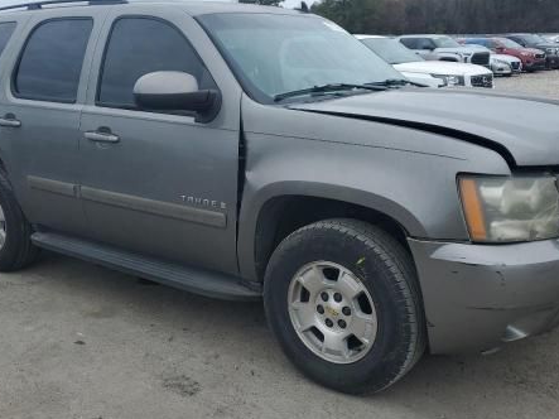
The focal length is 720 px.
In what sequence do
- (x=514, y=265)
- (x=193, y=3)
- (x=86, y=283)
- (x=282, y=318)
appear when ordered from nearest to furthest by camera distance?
1. (x=514, y=265)
2. (x=282, y=318)
3. (x=193, y=3)
4. (x=86, y=283)

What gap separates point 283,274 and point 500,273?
1.05m

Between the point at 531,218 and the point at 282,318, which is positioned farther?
the point at 282,318

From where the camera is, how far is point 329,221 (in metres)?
3.34

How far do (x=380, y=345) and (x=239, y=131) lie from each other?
4.08 feet

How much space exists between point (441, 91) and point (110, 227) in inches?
81.9

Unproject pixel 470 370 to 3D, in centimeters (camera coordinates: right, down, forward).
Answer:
(97, 82, 367)

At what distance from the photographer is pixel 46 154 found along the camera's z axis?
458 centimetres

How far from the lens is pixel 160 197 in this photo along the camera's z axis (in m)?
3.94

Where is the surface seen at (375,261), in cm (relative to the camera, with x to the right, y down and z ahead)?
(42, 23, 313)

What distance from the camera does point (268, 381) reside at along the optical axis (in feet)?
11.8

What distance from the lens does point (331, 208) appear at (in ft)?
11.5

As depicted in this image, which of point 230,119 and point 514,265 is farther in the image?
point 230,119

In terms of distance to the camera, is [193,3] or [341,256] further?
[193,3]

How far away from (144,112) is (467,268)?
203 centimetres

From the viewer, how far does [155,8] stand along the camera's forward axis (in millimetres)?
4164

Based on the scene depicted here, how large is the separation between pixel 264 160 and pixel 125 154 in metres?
0.99

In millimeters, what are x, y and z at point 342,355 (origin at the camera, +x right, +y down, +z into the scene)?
(296, 685, 3388)

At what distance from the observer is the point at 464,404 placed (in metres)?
3.34

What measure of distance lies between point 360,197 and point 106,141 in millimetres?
1719

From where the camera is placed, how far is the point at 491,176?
292 centimetres

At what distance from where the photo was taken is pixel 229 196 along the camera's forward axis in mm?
3642

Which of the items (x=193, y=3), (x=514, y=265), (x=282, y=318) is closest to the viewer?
(x=514, y=265)
